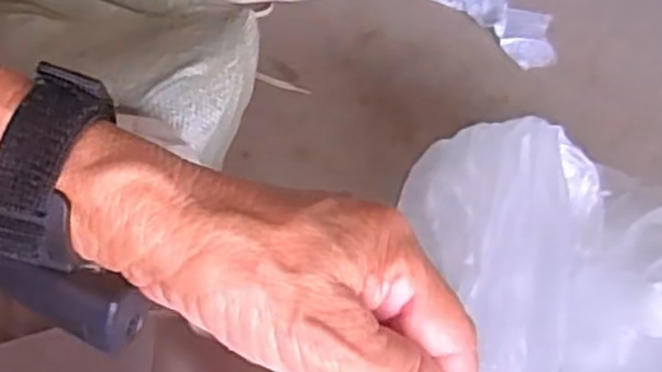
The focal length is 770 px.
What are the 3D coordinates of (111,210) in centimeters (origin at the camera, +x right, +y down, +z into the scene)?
(-6.3, 0.7, 21.4)

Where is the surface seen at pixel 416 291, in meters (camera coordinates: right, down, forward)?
(0.025, 0.032, 0.248)

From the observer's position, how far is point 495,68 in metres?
0.999

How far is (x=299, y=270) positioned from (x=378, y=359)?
0.113 ft

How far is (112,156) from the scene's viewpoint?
215mm

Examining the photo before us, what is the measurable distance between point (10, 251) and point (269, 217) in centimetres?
8.1

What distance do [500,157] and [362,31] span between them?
40.9 centimetres

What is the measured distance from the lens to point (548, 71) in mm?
998

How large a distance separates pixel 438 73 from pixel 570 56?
0.563 feet

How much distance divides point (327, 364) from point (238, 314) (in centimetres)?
2.9

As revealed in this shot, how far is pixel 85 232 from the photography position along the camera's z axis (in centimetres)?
22.3

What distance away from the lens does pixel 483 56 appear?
1008 mm

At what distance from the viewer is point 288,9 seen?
3.332 feet

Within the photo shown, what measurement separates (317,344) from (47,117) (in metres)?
0.101

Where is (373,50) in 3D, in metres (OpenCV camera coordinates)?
(0.051, -0.174, 0.992)

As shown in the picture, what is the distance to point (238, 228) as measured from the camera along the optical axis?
0.709 ft

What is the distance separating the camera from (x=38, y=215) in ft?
0.721

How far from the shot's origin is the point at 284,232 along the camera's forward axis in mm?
222
